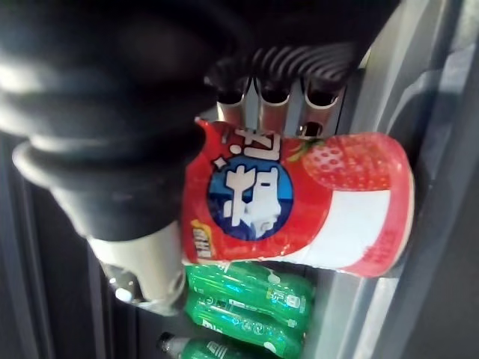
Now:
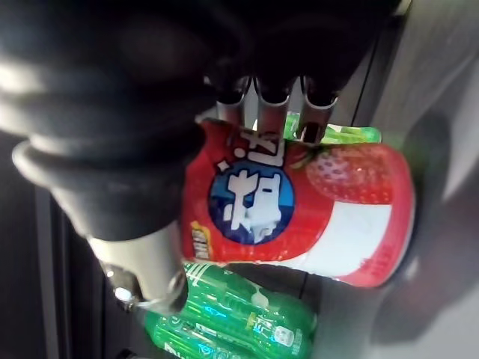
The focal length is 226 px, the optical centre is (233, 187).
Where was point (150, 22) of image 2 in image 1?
on the gripper
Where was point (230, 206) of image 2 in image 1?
moved
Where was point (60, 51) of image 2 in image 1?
on the gripper
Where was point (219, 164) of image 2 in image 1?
moved
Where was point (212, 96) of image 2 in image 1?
on the gripper
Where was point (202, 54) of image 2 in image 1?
on the gripper
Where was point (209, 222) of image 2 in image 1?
moved
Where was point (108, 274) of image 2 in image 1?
on the gripper
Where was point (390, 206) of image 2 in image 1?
moved
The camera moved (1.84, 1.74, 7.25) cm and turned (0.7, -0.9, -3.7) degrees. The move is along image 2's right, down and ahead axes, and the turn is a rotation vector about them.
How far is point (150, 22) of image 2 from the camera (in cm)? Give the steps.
Match in image 1: it moves with the camera, so can't triangulate
Depth by eye ≈ 4.0 cm
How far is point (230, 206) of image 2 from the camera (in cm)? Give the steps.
Match in image 1: it moved, so can't triangulate
Depth by eye ≈ 8.8 cm
